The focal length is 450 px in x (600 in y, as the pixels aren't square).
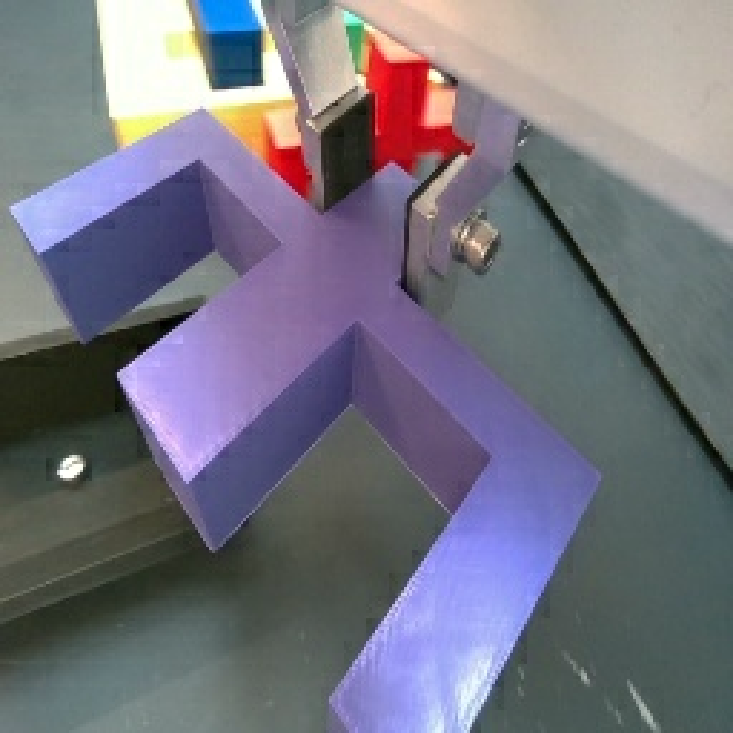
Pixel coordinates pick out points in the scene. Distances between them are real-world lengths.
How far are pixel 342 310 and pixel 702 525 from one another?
0.254 meters

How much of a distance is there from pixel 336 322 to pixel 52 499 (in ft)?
0.564

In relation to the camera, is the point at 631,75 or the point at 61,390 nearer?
the point at 631,75

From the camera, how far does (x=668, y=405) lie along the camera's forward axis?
0.954ft

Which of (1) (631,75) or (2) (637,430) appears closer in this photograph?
(1) (631,75)

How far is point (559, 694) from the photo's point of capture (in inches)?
7.97

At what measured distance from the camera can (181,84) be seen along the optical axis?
29.4 cm

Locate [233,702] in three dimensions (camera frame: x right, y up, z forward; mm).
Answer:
(-52, -106, 185)

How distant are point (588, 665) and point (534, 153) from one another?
296 mm

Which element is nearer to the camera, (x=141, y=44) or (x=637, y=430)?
(x=637, y=430)

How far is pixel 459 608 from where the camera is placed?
0.286ft

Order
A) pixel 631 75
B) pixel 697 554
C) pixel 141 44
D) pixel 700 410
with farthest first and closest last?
pixel 141 44 → pixel 700 410 → pixel 697 554 → pixel 631 75

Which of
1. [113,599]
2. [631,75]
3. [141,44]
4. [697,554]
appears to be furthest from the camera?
[141,44]

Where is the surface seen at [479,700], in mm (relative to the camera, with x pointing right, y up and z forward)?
(22, -46, 80)

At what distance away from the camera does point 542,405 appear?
0.279 meters

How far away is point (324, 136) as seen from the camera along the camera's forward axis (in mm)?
125

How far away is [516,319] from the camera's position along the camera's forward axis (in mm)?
310

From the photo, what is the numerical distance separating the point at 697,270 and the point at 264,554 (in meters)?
0.301

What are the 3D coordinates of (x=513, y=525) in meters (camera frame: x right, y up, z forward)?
(0.033, -0.026, 0.095)

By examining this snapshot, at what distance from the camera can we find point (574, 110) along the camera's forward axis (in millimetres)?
68

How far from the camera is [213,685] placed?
18.7cm

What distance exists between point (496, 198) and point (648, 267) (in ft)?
0.394

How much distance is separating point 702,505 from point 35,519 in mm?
354
